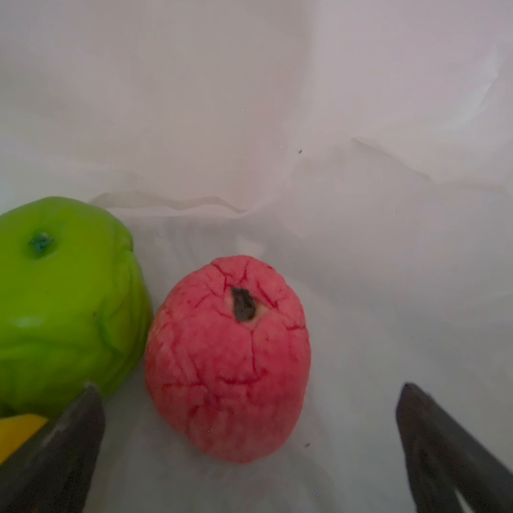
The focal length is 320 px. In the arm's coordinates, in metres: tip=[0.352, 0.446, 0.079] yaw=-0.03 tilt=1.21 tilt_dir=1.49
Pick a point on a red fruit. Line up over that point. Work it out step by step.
Red fruit: pixel (227, 361)
Where the gripper would land: (240, 411)
Error right in the picture ~ -0.004 m
Error up in the picture ~ 0.012 m
Picture right, in the arm's axes = (cos(yaw), sin(yaw)) = (cos(-0.03), sin(-0.03)) = (1.000, -0.030)
Picture up, in the arm's axes = (-sin(yaw), cos(yaw)) = (0.030, 1.000)
Move = error right * picture right + error up * picture up = -0.004 * (1.000, -0.030) + 0.012 * (0.030, 1.000) = (-0.004, 0.012) m
Goal = tip + move = (0.352, 0.446) + (-0.004, 0.012) = (0.348, 0.458) m
Length of the move = sqrt((-0.004)**2 + 0.012**2) = 0.013 m
Already lined up (within 0.02 m)? 0.013 < 0.02, so yes
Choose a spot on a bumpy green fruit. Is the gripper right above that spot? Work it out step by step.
Bumpy green fruit: pixel (44, 302)
Where the gripper would land: (240, 411)
Error right in the picture ~ -0.069 m
Error up in the picture ~ 0.030 m
Picture right, in the arm's axes = (cos(yaw), sin(yaw)) = (cos(-0.03), sin(-0.03)) = (1.000, -0.030)
Picture up, in the arm's axes = (-sin(yaw), cos(yaw)) = (0.030, 1.000)
Move = error right * picture right + error up * picture up = -0.069 * (1.000, -0.030) + 0.030 * (0.030, 1.000) = (-0.068, 0.032) m
Goal = tip + move = (0.352, 0.446) + (-0.068, 0.032) = (0.284, 0.478) m
Length of the move = sqrt((-0.068)**2 + 0.032**2) = 0.075 m
Lined up (within 0.02 m)? 0.075 >= 0.02, so no
